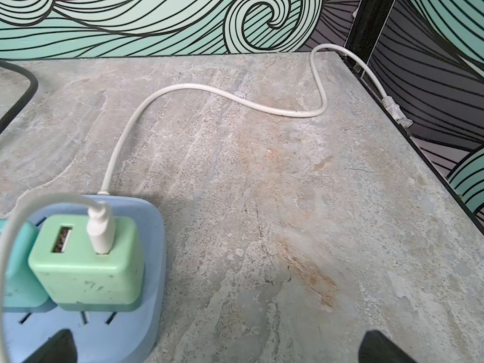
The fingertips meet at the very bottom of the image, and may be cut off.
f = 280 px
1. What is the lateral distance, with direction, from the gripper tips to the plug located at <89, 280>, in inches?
Probably 2.3 in to the left.
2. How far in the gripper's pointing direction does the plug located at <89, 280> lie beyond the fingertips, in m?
0.035 m along the approach axis.
